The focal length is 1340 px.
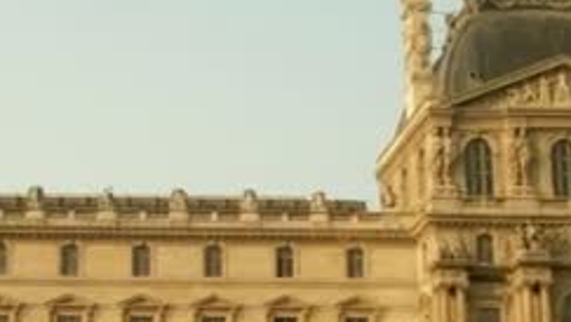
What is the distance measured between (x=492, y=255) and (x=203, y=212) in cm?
1202

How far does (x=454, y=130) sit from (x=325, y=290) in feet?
27.6

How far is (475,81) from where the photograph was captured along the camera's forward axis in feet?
187

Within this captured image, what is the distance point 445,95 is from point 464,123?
5.33 feet

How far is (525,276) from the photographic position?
53.0m

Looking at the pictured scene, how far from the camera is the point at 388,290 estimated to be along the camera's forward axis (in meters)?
56.0

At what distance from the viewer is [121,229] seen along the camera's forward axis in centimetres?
5499

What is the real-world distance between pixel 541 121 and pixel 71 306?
20.7 meters

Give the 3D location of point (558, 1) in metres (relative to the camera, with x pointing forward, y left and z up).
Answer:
(60.96, -11.91, 6.99)

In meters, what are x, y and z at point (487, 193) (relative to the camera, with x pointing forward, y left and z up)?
(55.70, -8.18, -1.37)

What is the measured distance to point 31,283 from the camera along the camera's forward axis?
54.2 m

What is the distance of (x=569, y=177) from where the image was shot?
56.4 meters

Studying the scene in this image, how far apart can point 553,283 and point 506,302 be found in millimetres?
1943

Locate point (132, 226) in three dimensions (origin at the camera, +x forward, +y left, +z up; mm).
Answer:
(55017, 6296, -2711)

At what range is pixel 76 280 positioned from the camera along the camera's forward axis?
54.5m

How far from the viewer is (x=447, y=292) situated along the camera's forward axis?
5299 centimetres

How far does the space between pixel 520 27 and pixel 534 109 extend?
441 centimetres

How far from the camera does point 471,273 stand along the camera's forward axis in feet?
176
